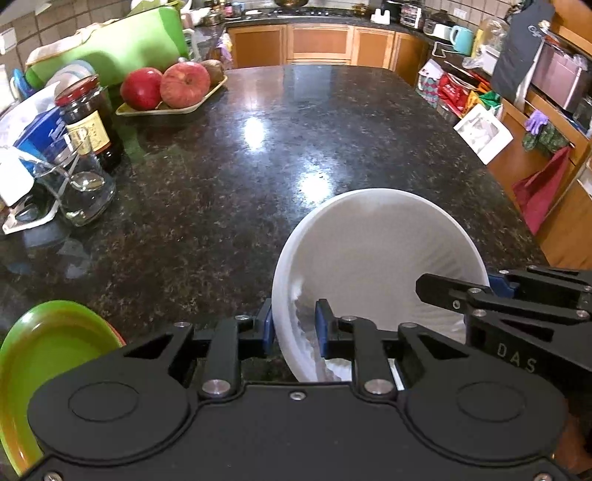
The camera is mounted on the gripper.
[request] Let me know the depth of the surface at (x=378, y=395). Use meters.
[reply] 0.055
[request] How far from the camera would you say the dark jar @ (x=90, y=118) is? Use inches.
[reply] 8.8
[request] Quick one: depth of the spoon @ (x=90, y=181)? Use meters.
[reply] 0.231
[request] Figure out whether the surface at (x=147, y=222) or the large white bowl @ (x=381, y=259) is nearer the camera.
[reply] large white bowl @ (x=381, y=259)
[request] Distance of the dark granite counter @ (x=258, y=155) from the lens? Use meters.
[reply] 0.291
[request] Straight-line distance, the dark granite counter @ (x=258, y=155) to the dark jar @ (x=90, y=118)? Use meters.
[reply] 0.210
